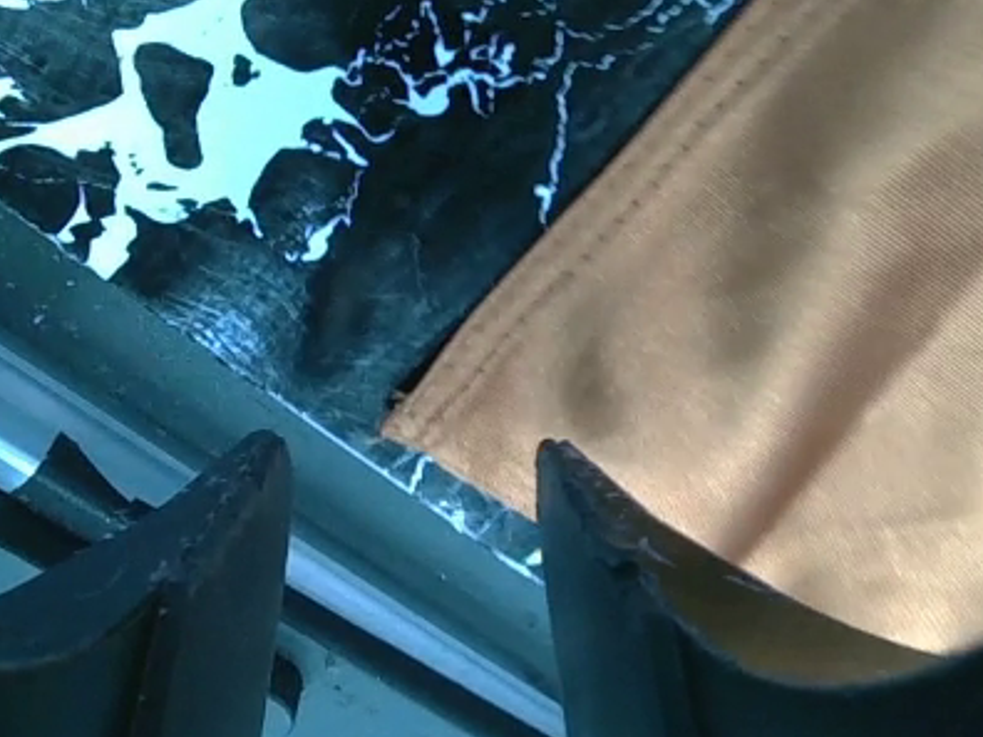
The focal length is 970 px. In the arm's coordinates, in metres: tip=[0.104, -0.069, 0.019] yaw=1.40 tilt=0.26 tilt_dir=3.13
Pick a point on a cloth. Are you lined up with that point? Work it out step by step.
Cloth: pixel (875, 313)
Spot straight below the gripper: (419, 417)
Gap right in the picture ≈ 0.067 m
Gap up in the picture ≈ 0.025 m
Picture right, in the arm's axes = (cos(yaw), sin(yaw)) = (cos(1.40), sin(1.40)) = (0.170, 0.985)
Picture up, in the arm's axes = (-sin(yaw), cos(yaw)) = (-0.985, 0.170)
Move = gap right × picture right + gap up × picture up = 0.067 × (0.170, 0.985) + 0.025 × (-0.985, 0.170) = (-0.013, 0.070) m
New position = tip + move = (0.104, -0.069) + (-0.013, 0.070) = (0.091, 0.001) m
Distance to move = √((-0.013)² + 0.070²) = 0.071 m
Lined up (within 0.02 m)? 0.071 ≥ 0.02, so no
